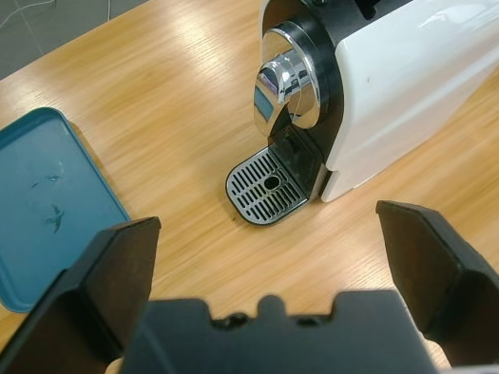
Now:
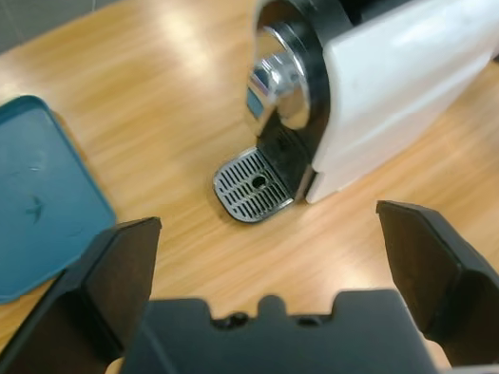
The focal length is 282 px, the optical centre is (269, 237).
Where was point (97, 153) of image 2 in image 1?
[113, 160]
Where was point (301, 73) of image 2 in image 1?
[311, 70]
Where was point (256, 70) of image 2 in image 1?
[263, 70]
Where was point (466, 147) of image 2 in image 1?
[492, 136]
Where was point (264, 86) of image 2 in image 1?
[274, 86]
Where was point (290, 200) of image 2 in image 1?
[304, 200]
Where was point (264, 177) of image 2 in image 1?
[277, 178]
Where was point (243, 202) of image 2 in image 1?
[256, 204]
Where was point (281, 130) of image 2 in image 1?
[292, 130]
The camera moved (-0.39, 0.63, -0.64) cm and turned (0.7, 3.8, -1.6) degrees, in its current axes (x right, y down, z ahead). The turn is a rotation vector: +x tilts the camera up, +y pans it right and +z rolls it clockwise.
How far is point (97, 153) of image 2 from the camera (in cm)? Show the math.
In image 1: (113, 160)
Lens distortion: small
Without the rotation = (113, 160) rotated by (-0.7, -3.8, 1.6) degrees = (90, 156)
Disparity in x = 90 - 97 = -7 px, too small to triangulate
Estimated depth ≈ 35.8 cm
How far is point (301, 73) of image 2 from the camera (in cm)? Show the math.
In image 1: (311, 70)
Lens distortion: small
Without the rotation = (311, 70) rotated by (-0.7, -3.8, 1.6) degrees = (296, 77)
Disparity in x = 296 - 301 = -5 px, too small to triangulate
Estimated depth ≈ 18.2 cm
